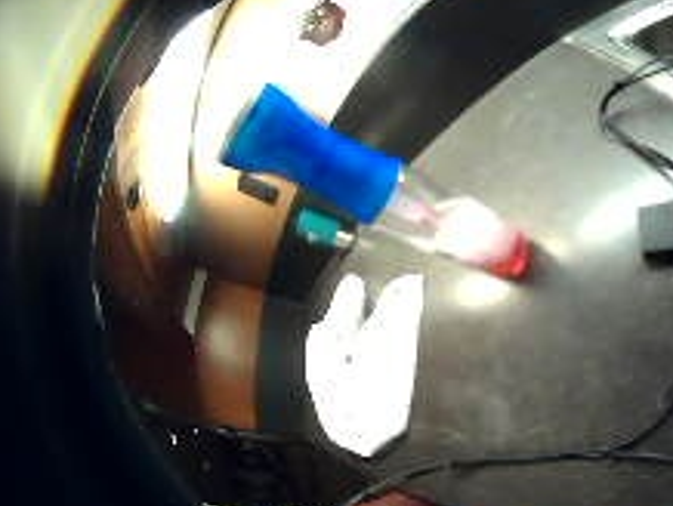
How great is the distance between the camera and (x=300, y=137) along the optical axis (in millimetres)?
130

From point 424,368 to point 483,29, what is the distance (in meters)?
0.570

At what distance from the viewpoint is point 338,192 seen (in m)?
0.149

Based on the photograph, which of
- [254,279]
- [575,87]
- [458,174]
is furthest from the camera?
[254,279]

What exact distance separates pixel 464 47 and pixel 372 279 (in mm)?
508

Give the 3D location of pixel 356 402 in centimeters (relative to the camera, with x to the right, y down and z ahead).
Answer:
(1.4, 27.4, 40.0)

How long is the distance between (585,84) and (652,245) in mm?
240

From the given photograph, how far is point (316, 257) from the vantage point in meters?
0.938

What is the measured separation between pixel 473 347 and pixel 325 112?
1.742 feet

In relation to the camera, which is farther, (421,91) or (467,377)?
(421,91)

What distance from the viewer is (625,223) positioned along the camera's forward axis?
0.079 meters

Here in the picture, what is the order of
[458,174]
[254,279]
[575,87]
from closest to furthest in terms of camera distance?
1. [575,87]
2. [458,174]
3. [254,279]

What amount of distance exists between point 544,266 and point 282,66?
570 mm

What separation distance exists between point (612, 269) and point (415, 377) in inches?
10.75

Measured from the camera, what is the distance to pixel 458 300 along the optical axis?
0.249m

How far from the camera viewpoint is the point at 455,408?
206 mm

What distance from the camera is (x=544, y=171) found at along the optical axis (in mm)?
167

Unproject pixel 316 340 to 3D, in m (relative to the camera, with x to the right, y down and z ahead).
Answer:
(-0.060, 0.215, 0.590)

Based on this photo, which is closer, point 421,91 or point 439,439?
point 439,439

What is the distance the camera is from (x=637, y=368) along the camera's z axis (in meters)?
0.052

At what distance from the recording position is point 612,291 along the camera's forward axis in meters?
0.083

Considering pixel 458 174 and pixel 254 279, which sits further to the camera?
pixel 254 279

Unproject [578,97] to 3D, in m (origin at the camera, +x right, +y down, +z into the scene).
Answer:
(0.258, -0.194, 0.132)
